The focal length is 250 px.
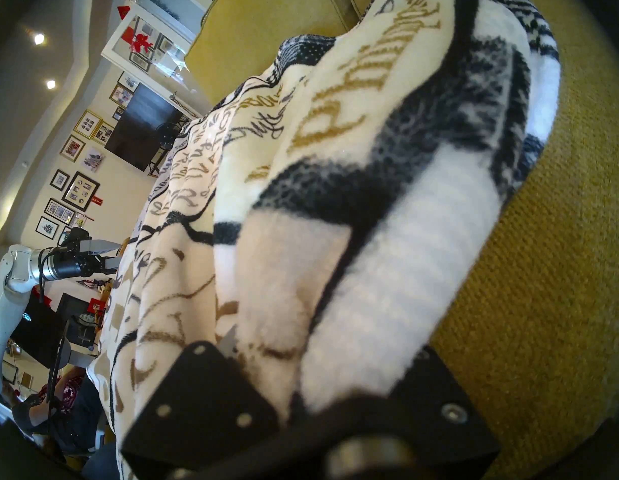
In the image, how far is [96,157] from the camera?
3.794m

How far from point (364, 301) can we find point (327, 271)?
0.014 metres

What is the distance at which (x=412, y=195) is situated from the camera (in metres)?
0.068

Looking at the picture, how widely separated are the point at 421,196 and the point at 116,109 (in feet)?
18.338

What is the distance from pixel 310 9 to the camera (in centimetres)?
38.6

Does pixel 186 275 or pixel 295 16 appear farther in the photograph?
pixel 295 16

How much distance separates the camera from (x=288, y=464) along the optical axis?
0.042 metres

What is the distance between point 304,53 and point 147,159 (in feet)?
16.007

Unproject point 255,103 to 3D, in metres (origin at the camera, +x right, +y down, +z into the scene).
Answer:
(-0.059, -0.148, 0.254)

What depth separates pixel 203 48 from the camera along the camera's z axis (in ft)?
1.984

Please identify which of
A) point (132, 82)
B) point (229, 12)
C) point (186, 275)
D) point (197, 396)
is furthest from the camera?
point (132, 82)

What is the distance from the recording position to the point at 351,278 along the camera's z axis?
0.066 meters

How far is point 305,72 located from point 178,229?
0.233m

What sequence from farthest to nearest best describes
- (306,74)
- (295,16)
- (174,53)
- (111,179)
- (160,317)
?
1. (111,179)
2. (174,53)
3. (295,16)
4. (306,74)
5. (160,317)

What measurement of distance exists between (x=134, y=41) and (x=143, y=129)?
4.869 ft

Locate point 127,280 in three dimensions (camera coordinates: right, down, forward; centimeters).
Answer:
(-30.6, 6.8, 38.0)

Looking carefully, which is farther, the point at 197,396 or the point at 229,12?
the point at 229,12

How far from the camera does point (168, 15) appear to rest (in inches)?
90.51

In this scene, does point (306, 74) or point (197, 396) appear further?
point (306, 74)

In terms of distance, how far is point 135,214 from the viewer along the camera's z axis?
4.309m

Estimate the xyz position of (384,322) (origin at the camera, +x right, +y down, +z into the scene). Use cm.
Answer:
(1.9, 2.1, 6.1)

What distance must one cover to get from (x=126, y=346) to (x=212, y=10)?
74.8 centimetres

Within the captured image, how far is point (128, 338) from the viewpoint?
0.160 m
